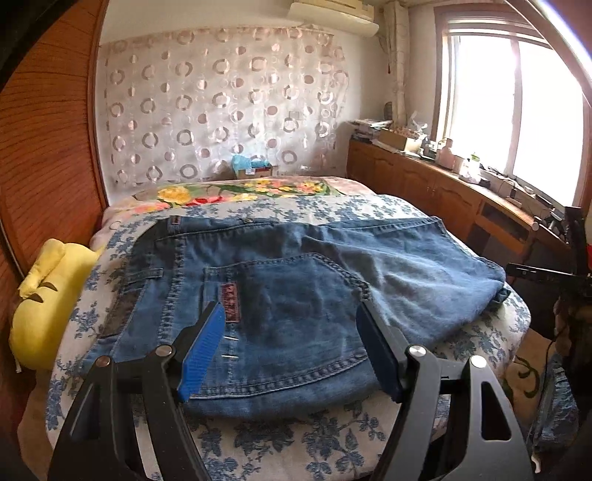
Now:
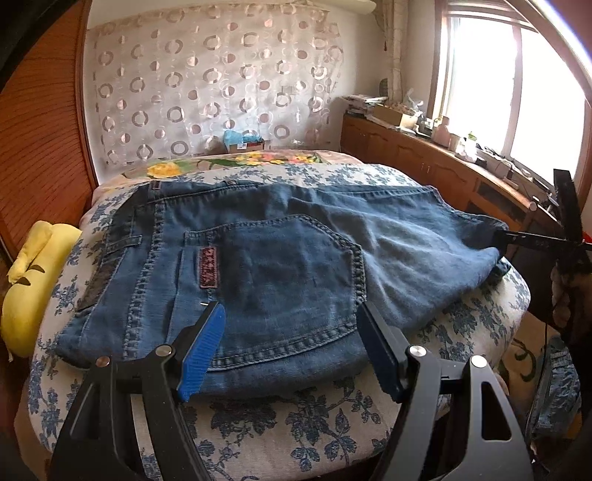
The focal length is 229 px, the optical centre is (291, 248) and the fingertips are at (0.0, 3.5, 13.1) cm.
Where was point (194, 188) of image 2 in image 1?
[212, 225]
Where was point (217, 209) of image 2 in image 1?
[235, 246]
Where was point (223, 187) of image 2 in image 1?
[241, 225]
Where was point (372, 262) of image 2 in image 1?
[379, 298]
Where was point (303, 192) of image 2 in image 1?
[316, 230]
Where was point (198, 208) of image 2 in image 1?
[216, 245]
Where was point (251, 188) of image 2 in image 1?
[267, 226]
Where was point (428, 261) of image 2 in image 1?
[431, 297]
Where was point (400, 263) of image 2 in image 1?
[405, 298]
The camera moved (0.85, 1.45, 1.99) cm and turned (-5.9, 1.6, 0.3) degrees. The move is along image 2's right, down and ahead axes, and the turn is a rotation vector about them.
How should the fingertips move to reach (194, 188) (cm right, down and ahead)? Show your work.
Same point in image 1: (212, 225)
Lens distortion: too large to triangulate
Depth by eye ≈ 24.2 cm
Right of the camera ≈ -11.2 cm
Down from the camera ≈ -6.9 cm
From the fingertips = (right, down, depth) - fingertips = (-11.2, -6.9, 24.2) - (0.0, 3.5, 13.1) = (-11.2, -10.4, 11.1) cm
Is that point where the fingertips would close? no
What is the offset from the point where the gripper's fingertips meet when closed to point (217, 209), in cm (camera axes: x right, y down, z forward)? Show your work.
Same point in image 1: (235, 246)
Lens distortion: too large to triangulate
Depth by eye ≈ 23.8 cm
Right of the camera ≈ -8.1 cm
Down from the camera ≈ -4.3 cm
From the fingertips = (right, down, depth) - fingertips = (-8.1, -4.3, 23.8) - (0.0, 3.5, 13.1) = (-8.1, -7.8, 10.7) cm
Is that point where the fingertips would close? no
